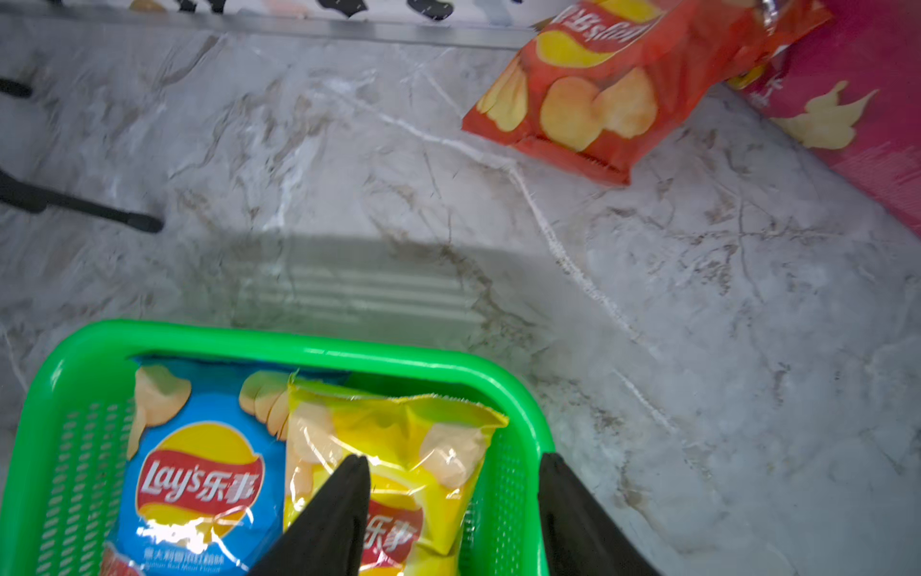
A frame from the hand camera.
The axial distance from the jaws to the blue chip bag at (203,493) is 7.9 cm.
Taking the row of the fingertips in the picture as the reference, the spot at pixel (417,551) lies below it.
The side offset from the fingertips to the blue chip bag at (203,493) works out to 17.9 cm to the left.
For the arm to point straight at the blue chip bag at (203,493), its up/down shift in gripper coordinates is 13.6 cm down.
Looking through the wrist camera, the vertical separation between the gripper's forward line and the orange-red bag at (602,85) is 10.2 cm up.
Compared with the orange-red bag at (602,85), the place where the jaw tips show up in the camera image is lower.
